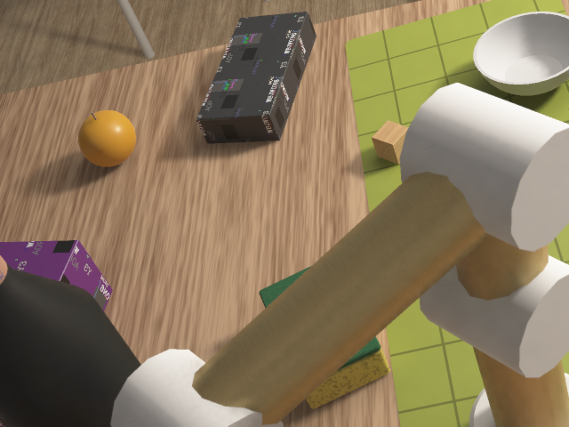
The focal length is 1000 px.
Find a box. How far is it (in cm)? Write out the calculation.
Location: (258, 79)
Edges: (220, 64), (296, 91)
Size in the image = sqrt((296 - 220)^2 + (91 - 64)^2) = 81 px
Real size ≈ 9.1 cm
Depth = focal length * real size / size in the image = 1000 * 9.1 / 81 = 112.3 cm
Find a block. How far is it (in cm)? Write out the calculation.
Location: (389, 141)
Edges: (383, 158), (394, 123)
Size in the image = sqrt((394 - 383)^2 + (158 - 123)^2) = 37 px
Real size ≈ 3.5 cm
Depth = focal length * real size / size in the image = 1000 * 3.5 / 37 = 94.6 cm
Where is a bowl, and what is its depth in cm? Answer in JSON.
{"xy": [525, 53], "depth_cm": 99.9}
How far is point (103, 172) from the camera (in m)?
1.087
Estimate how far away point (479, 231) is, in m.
0.523
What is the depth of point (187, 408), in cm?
54.4
